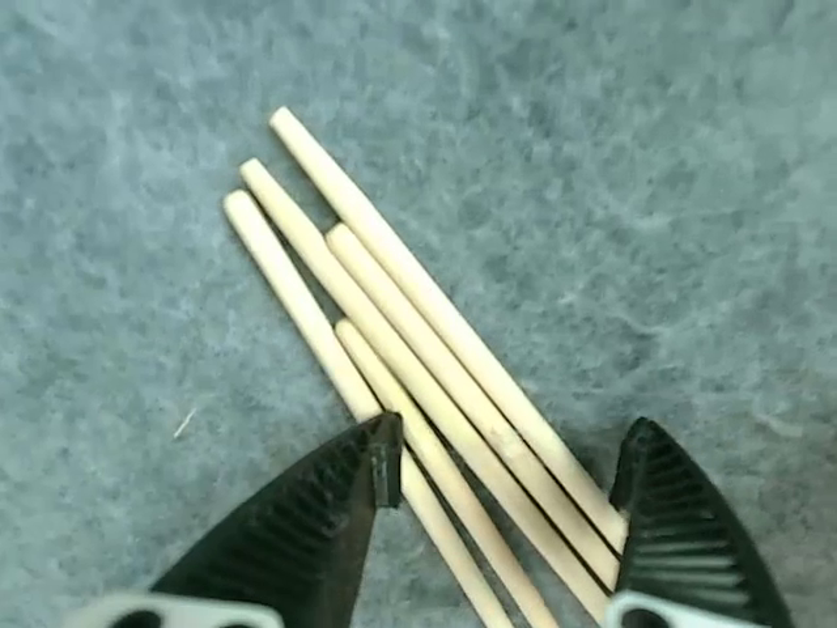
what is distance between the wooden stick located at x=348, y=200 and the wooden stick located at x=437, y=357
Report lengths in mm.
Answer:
34 mm.
